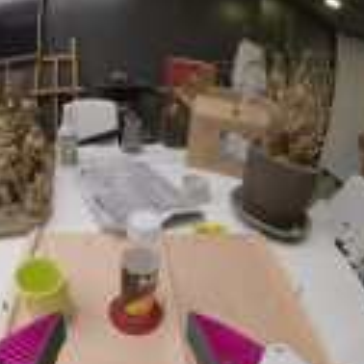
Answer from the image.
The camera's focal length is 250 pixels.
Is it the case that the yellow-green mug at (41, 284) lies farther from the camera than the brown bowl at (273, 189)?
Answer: no
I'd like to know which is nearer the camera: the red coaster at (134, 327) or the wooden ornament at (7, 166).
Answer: the red coaster
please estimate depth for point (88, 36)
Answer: approx. 1996 millimeters
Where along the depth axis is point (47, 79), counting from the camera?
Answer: approx. 2046 millimeters
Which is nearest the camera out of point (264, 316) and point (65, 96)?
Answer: point (264, 316)
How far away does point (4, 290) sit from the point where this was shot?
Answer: approx. 339 millimeters
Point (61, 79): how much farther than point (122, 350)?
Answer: approx. 1798 millimeters
